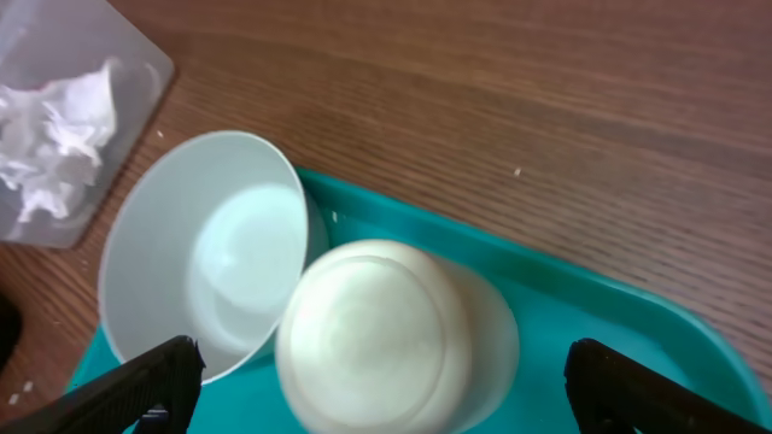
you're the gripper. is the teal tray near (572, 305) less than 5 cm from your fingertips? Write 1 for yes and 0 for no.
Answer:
0
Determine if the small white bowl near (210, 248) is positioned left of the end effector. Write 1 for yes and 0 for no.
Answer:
1
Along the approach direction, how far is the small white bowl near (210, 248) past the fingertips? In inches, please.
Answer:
5
